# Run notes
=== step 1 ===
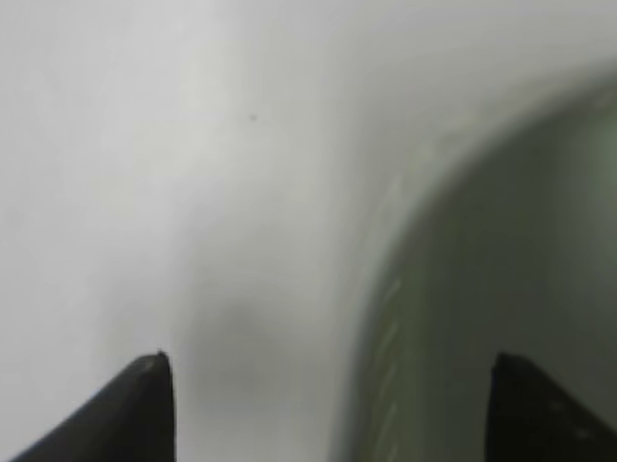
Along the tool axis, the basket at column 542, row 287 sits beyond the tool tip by 1.8 in.
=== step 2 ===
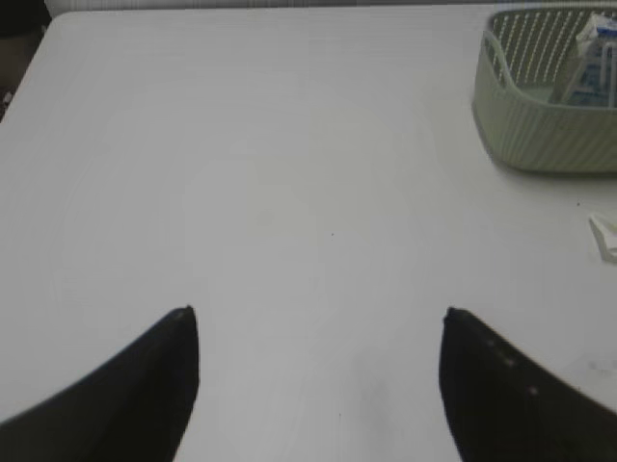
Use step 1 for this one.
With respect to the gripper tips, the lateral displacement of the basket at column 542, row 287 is 2.0 in right.
